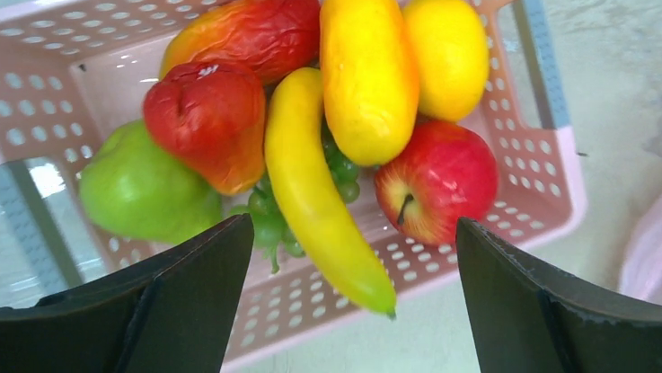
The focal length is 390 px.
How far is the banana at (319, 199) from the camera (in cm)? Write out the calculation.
Real size ≈ 13.1 cm
Opposite edges: (280, 84), (355, 303)
Size in pixels = √((355 - 280)² + (303 - 84)²) = 231 px
Depth = focal length × real size / size in pixels = 390 × 13.1 / 231 = 22.1 cm
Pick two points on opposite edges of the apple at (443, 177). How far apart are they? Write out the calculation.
Real size ≈ 7.8 cm
Opposite edges: (399, 230), (479, 136)
Size in pixels = √((479 - 399)² + (230 - 136)²) = 123 px
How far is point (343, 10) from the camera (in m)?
0.205
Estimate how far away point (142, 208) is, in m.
0.206
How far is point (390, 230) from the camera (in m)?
0.301
